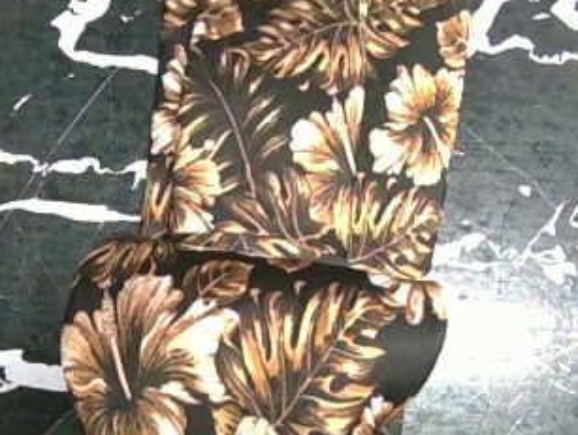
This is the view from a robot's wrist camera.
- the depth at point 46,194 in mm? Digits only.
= 155
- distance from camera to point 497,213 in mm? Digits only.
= 166
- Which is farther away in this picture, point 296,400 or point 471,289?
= point 471,289
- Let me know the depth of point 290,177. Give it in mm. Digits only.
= 150
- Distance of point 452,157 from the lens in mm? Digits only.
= 167
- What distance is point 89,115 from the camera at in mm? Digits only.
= 159
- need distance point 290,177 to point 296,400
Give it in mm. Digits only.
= 61
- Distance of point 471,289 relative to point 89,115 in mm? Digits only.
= 91
